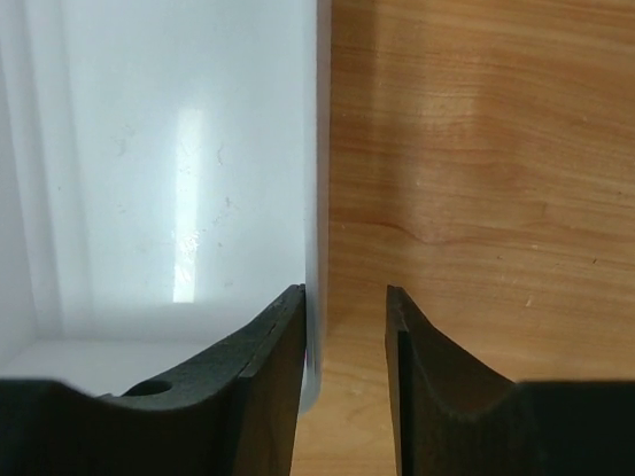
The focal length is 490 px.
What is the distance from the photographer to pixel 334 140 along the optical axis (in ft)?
0.54

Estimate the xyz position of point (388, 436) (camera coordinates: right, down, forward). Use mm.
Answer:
(28, 77, 190)

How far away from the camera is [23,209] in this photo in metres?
0.18

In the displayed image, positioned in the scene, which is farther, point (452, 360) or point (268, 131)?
point (268, 131)

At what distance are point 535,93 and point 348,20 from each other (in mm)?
66

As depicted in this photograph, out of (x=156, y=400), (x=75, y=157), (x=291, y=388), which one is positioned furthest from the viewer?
(x=75, y=157)

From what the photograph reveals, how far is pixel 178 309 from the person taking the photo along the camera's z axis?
183mm

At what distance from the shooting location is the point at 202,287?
180 mm

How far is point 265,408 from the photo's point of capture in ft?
0.28

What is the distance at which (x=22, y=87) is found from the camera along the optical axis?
16.7 centimetres

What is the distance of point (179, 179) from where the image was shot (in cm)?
17.1

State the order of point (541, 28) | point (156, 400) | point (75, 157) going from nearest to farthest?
point (156, 400) → point (541, 28) → point (75, 157)

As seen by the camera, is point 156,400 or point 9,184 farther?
point 9,184

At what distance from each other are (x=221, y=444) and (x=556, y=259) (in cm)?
14.5

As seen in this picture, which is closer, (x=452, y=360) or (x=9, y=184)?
(x=452, y=360)

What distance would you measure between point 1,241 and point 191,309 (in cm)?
6.7

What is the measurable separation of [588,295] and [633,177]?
45 millimetres

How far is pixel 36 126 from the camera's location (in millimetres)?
170

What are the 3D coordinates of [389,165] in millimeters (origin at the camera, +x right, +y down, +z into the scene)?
(25, -25, 166)

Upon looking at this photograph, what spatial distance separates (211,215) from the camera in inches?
6.82

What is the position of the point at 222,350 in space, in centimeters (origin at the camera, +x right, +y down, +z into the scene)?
(-1.8, 2.2, 9.7)

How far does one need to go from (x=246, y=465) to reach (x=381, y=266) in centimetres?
10.9

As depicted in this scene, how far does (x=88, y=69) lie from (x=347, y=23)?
84 millimetres
